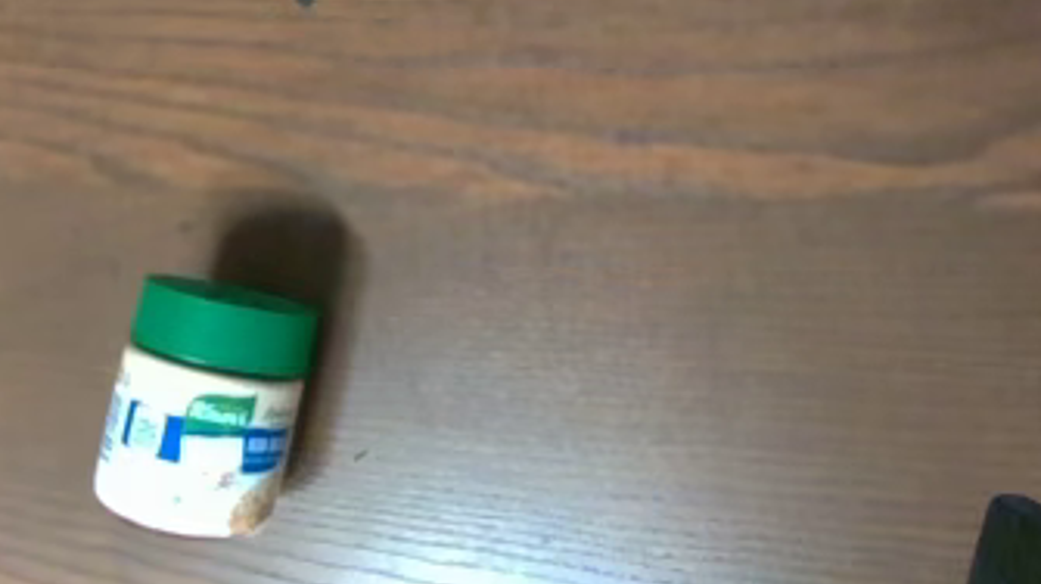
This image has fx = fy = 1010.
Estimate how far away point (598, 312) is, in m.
0.38
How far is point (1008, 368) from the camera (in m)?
0.34
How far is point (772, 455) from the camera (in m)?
0.35
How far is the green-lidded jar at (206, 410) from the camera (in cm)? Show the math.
Real size: about 6.2 cm
Edge pixels: (117, 388), (289, 431)
Apparent size = sqrt((289 - 117)^2 + (431 - 388)^2) = 177 px
Depth = focal length * real size / apparent size = 1010 * 6.2 / 177 = 35.4 cm
